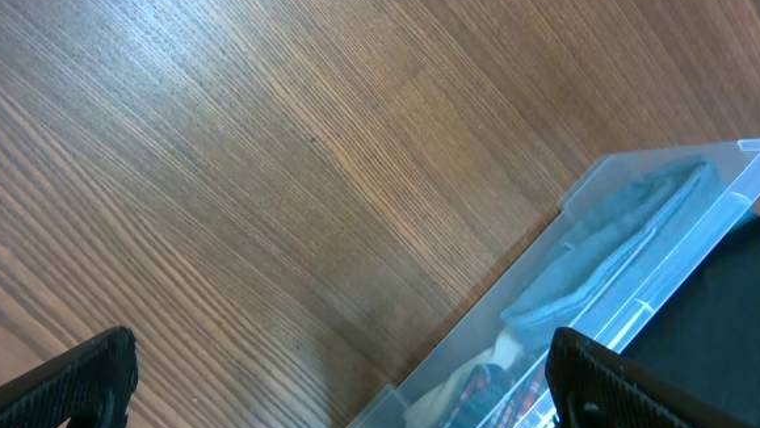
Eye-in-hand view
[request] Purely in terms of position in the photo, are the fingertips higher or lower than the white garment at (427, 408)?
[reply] Higher
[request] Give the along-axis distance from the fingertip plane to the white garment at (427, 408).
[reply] 13.6 centimetres
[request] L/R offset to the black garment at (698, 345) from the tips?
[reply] Right by 21.8 centimetres
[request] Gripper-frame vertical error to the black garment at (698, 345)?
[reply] Down by 12.4 centimetres
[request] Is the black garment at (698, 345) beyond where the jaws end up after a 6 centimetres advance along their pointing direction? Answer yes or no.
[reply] Yes
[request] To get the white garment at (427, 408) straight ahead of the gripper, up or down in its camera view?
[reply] Down
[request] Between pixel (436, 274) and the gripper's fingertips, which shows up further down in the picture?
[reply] The gripper's fingertips
